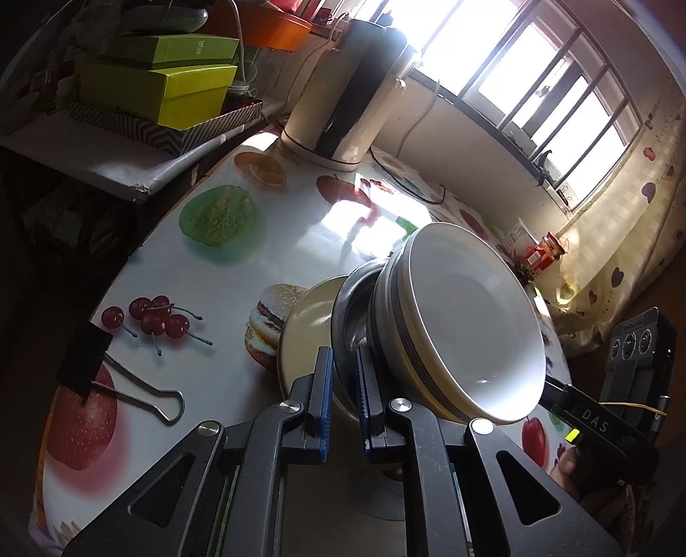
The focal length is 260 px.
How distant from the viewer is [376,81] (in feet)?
0.726

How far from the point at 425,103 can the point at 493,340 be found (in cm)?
60.2

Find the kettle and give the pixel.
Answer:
(343, 99)

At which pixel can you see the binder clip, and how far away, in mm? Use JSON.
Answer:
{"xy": [142, 394], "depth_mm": 116}

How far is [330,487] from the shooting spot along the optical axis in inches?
5.33

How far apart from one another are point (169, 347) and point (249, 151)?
28.0 cm

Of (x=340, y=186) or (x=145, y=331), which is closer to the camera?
(x=145, y=331)

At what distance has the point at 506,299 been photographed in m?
0.147

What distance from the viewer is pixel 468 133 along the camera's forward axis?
52.7cm

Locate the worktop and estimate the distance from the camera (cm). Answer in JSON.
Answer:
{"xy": [215, 274], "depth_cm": 18.8}

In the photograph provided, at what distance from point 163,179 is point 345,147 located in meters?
0.253

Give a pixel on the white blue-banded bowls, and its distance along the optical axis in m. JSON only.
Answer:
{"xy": [467, 326], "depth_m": 0.142}

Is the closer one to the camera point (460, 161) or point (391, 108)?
point (391, 108)

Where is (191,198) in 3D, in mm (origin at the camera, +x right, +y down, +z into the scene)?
(-147, -88, 218)

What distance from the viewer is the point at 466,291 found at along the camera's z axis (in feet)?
0.488

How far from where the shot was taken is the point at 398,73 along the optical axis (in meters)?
0.270

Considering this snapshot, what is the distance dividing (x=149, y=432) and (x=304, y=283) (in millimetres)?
169

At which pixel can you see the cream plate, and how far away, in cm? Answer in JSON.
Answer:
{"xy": [305, 330], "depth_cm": 16.1}

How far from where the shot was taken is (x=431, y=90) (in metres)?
0.468

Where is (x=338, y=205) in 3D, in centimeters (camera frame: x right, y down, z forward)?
(-0.4, -10.2, 31.8)

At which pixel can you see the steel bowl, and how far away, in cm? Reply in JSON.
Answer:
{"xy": [350, 313], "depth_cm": 13.6}

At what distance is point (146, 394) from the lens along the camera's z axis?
118mm

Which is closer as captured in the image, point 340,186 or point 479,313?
point 479,313
